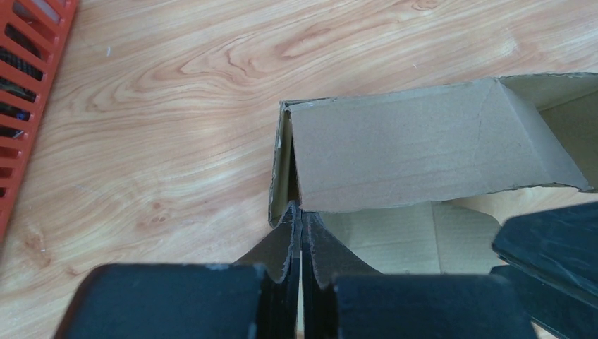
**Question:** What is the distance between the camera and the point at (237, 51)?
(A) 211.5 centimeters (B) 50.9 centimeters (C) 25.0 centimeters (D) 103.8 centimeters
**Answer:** C

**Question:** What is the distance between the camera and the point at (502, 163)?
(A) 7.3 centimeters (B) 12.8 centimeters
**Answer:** B

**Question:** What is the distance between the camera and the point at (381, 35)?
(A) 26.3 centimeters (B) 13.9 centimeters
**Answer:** A

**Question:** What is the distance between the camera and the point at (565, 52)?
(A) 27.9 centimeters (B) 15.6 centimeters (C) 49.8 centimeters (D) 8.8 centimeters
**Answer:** A

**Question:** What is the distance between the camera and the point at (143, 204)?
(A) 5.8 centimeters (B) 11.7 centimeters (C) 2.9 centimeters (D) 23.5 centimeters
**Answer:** D

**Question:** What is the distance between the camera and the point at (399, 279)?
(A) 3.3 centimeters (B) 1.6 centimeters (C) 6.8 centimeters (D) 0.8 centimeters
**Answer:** A

